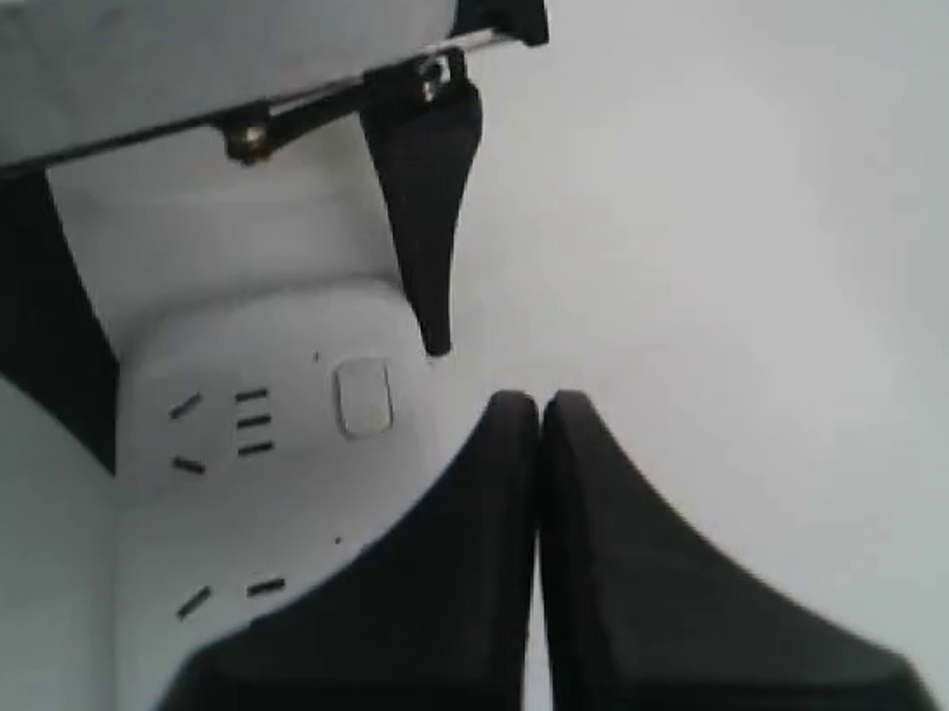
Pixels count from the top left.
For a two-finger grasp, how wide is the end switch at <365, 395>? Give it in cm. 1.3 cm
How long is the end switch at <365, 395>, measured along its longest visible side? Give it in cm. 1.9 cm
